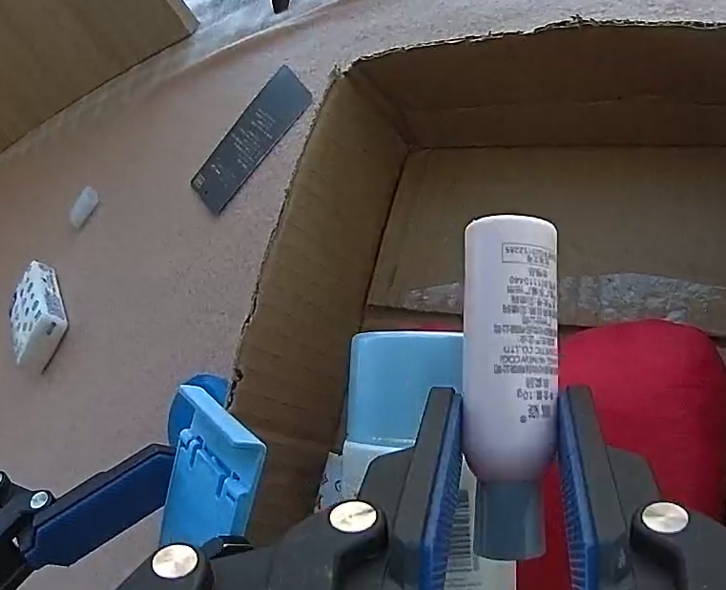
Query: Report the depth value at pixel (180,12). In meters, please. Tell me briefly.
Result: Pixel (180,12) sits 0.449 m from the camera.
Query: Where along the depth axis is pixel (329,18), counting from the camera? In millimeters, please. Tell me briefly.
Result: In this image, the depth of pixel (329,18) is roughly 353 mm.
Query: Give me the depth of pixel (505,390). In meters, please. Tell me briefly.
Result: In camera coordinates, pixel (505,390) has a depth of 0.110 m.
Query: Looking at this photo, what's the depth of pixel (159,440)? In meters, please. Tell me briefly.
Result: Pixel (159,440) is at a depth of 0.305 m.
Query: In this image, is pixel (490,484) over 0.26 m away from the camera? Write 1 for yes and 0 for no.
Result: 0
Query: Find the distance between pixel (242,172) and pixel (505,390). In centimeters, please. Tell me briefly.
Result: The direct distance between pixel (242,172) and pixel (505,390) works out to 26.4 cm.
